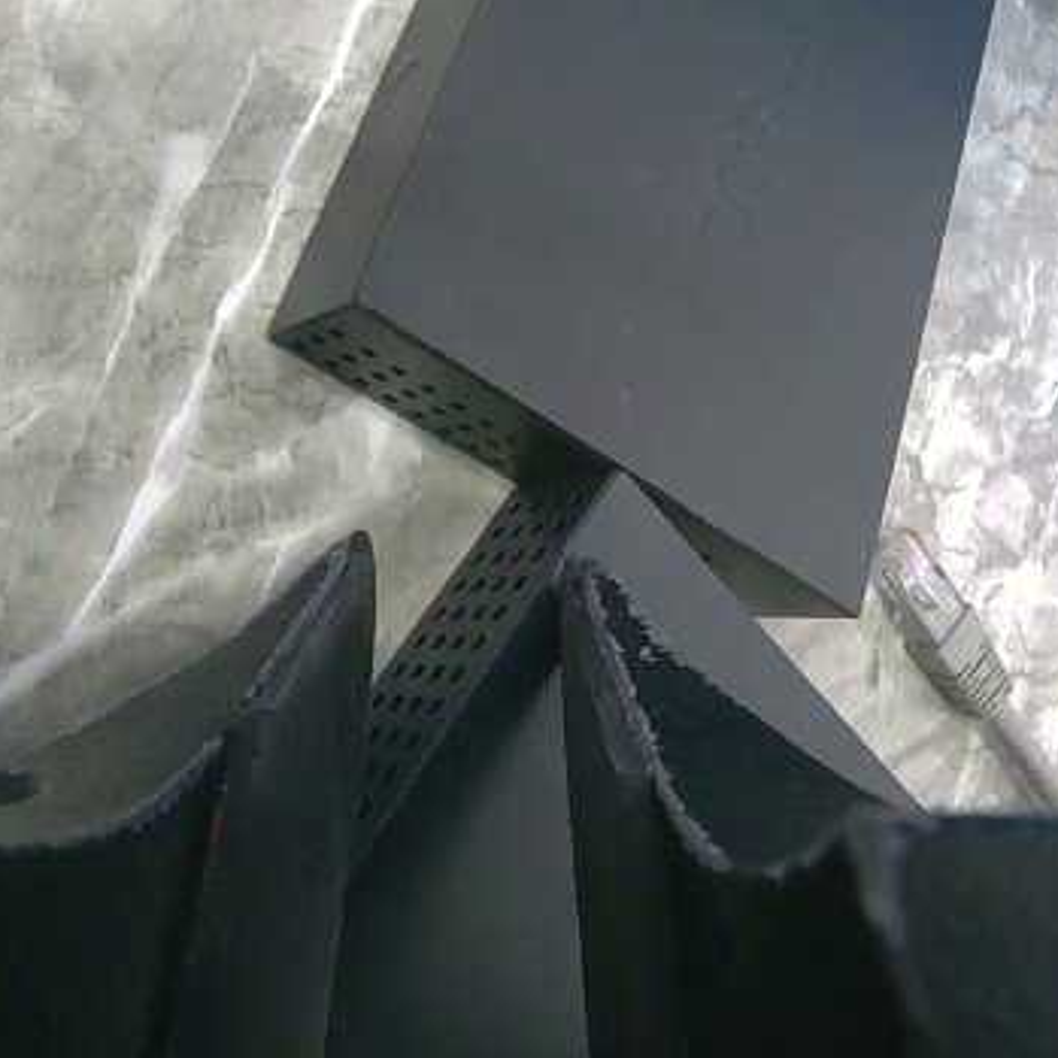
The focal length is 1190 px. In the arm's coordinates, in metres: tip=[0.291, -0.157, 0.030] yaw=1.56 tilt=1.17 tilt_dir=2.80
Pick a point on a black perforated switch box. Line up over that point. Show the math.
Black perforated switch box: pixel (629, 231)
Going straight down, the gripper lands at: (379, 584)
Gap right in the picture ≈ 0.023 m
Gap up in the picture ≈ 0.049 m
Picture right, in the arm's axes = (cos(yaw), sin(yaw)) = (cos(1.56), sin(1.56)) = (0.011, 1.000)
Picture up, in the arm's axes = (-sin(yaw), cos(yaw)) = (-1.000, 0.011)
Move = gap right × picture right + gap up × picture up = 0.023 × (0.011, 1.000) + 0.049 × (-1.000, 0.011) = (-0.049, 0.024) m
Target = tip + move = (0.291, -0.157) + (-0.049, 0.024) = (0.242, -0.133) m
Length of the move = √((-0.049)² + 0.024²) = 0.055 m
Lined up before moving (within 0.02 m)? 0.055 ≥ 0.02, so no
